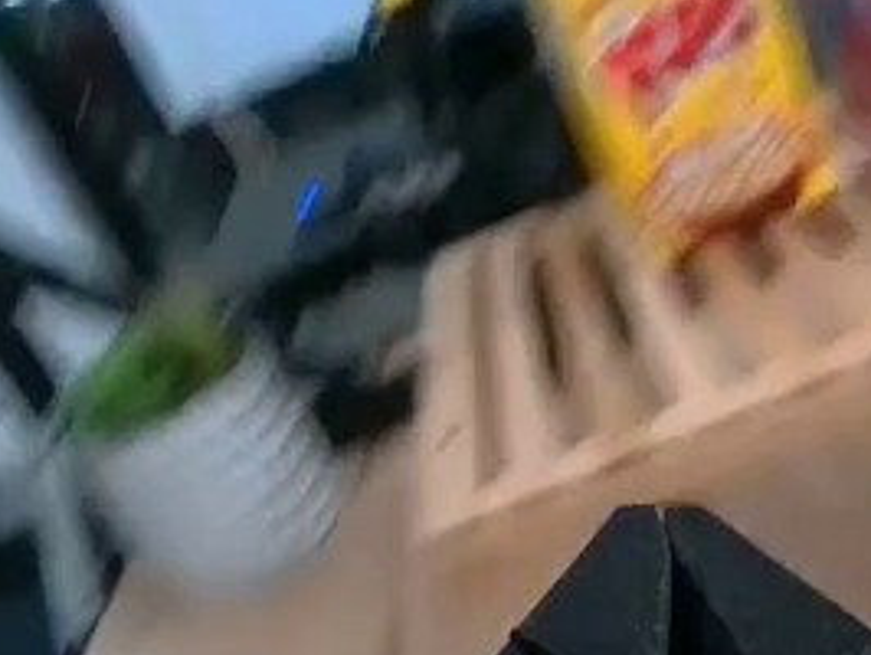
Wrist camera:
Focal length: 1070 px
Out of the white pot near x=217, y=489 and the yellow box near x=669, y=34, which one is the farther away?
The white pot.

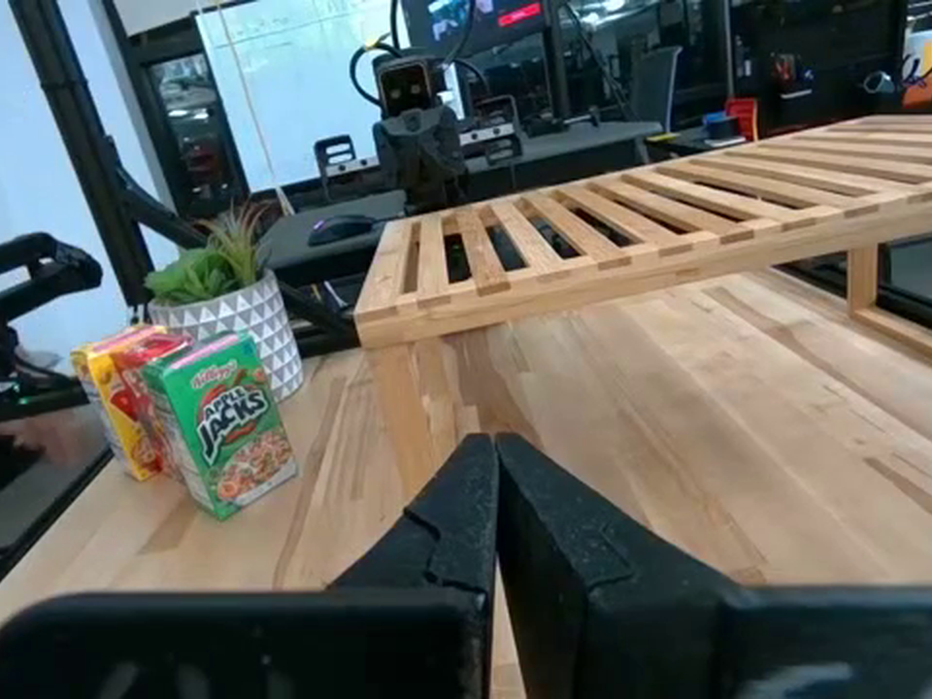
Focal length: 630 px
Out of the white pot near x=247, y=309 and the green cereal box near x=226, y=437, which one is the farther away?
The white pot.

